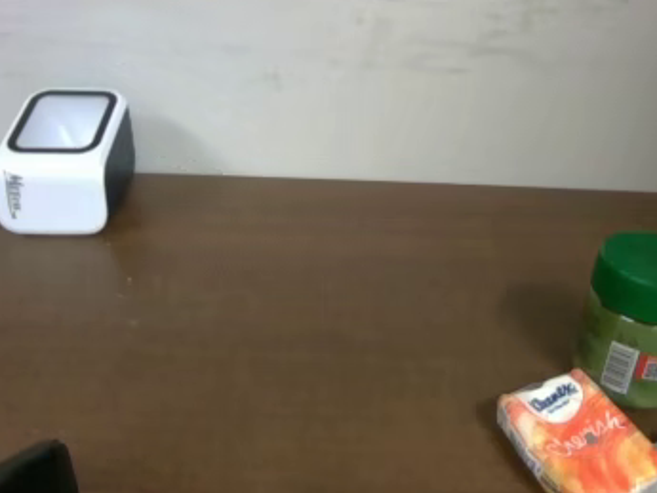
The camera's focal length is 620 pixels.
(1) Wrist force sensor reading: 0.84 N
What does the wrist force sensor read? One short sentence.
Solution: The wrist force sensor reads 0.84 N.
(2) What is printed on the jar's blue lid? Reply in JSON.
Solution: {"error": "The jar's lid is green, not blue", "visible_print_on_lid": null}
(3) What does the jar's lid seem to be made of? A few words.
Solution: Plastic, it seems
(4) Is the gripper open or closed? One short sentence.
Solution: I can't tell, since only a dark piece at the bottom-left edge is visible.
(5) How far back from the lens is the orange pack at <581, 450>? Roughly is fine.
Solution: 28 cm
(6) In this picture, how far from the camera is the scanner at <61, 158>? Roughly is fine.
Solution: 50 cm
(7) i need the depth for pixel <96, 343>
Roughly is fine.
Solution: 40 cm
